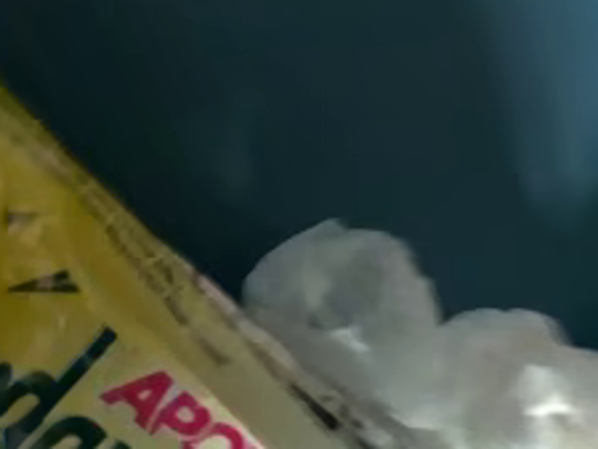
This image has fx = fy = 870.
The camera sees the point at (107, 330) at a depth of 9.7 cm.
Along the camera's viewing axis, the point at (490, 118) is 13.2 cm out.
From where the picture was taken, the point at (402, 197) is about 13.1 cm away.
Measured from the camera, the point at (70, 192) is 9.7 cm away.
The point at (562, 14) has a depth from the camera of 13.0 cm.
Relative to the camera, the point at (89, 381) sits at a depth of 9.7 cm.
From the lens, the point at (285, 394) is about 9.8 cm away.
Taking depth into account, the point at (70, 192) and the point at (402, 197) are 5.3 cm apart.
